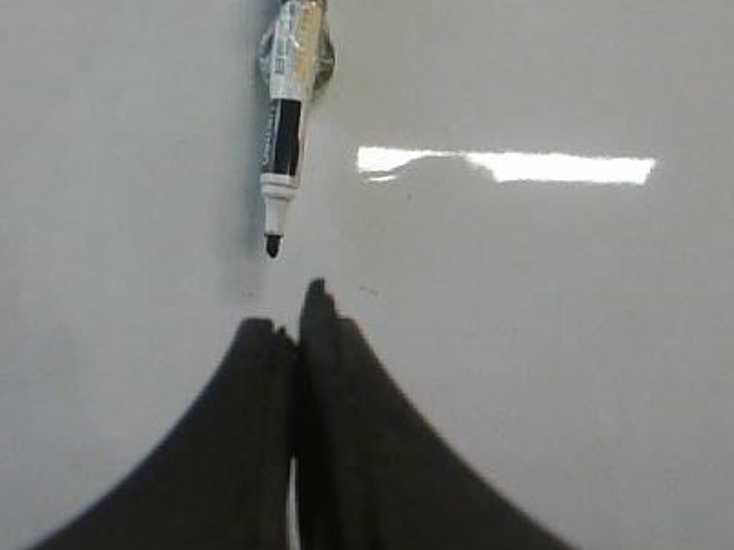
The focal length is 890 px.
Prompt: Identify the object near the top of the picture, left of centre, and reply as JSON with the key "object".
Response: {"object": "marker"}

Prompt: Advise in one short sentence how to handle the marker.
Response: Grip it by the barrel and keep its uncapped tip from touching anything you don't want marked.

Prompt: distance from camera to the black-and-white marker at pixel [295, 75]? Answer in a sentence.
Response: By my estimate, the black-and-white marker at pixel [295, 75] is 33 cm from the camera.

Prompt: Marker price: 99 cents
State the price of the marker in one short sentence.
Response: The marker costs 99 cents.

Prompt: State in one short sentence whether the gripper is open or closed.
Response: The gripper looks closed, with its fingers together.

